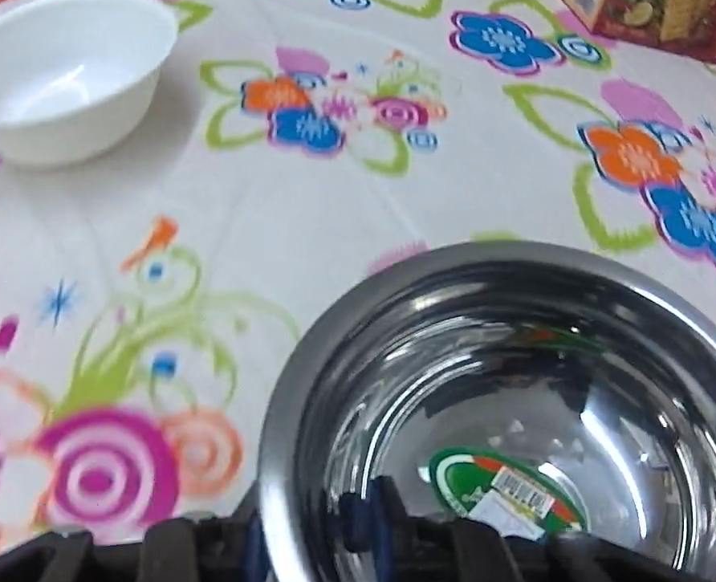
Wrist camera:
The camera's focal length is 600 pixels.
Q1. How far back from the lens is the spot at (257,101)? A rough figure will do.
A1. 29 cm

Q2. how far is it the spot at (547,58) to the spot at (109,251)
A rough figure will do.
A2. 31 cm

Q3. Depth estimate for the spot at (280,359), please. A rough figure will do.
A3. 21 cm

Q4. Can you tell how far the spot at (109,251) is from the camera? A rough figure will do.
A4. 23 cm

